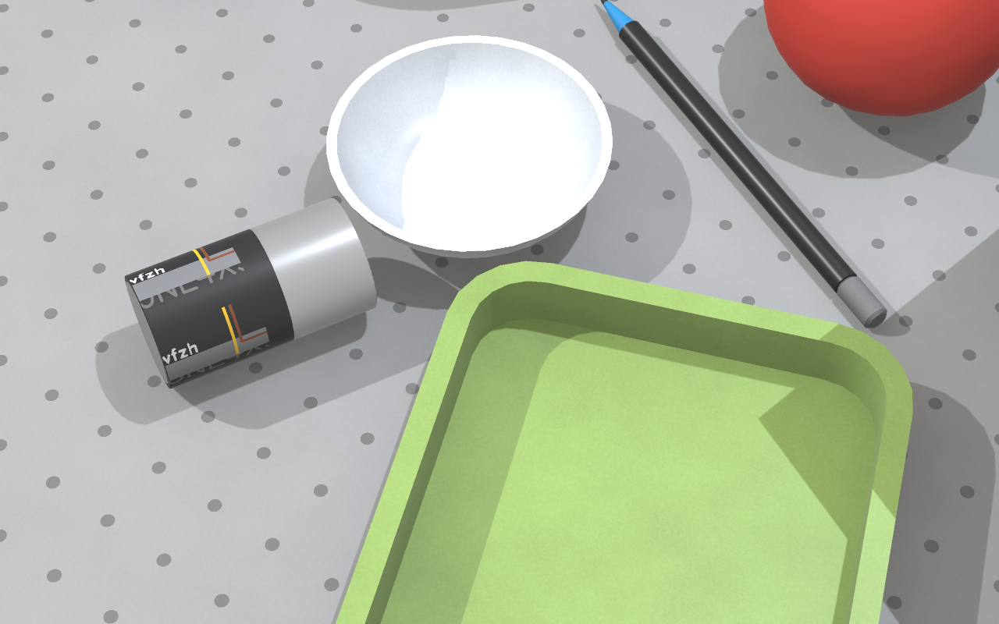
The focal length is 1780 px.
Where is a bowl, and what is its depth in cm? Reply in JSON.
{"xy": [469, 145], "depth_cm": 53.6}
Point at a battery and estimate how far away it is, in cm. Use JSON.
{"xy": [251, 292], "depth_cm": 47.3}
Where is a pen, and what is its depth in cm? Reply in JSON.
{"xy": [749, 171], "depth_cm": 52.5}
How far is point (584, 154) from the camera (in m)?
0.523
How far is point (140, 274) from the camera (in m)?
0.475
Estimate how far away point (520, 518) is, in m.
0.463
